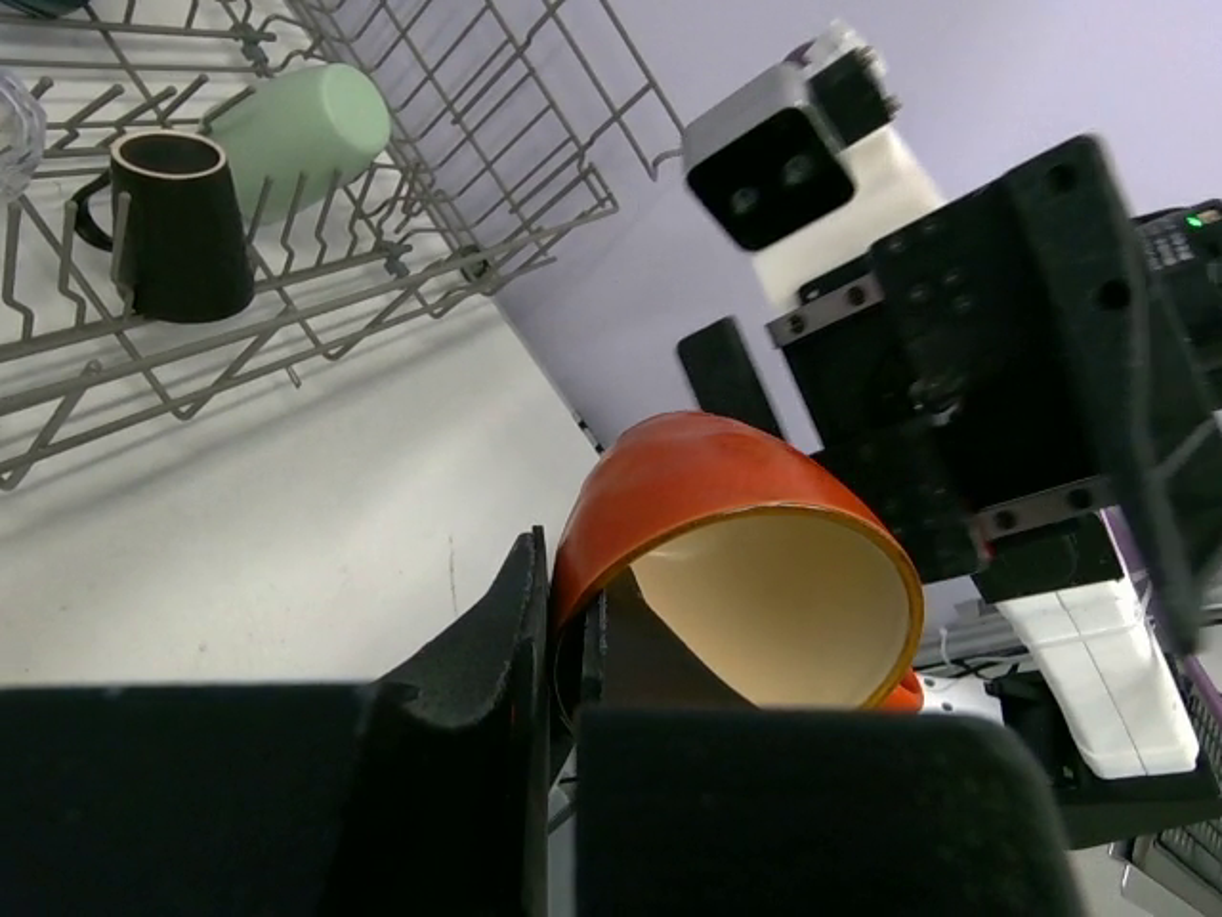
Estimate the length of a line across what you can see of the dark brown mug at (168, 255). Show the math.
Physical size ~ 9.4 cm
Opposite edges: (137, 133), (185, 322)
Size in pixels = sqrt((185 - 137)**2 + (322 - 133)**2) = 195 px
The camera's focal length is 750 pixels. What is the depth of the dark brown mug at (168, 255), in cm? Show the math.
Distance = focal length * physical size / size in pixels = 750 * 9.4 / 195 = 36.2 cm
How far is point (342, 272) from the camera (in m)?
0.563
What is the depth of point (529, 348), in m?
0.729
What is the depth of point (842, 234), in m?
0.229
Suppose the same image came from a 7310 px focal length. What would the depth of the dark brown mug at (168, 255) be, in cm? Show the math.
Distance = focal length * physical size / size in pixels = 7310 * 9.4 / 195 = 352.4 cm
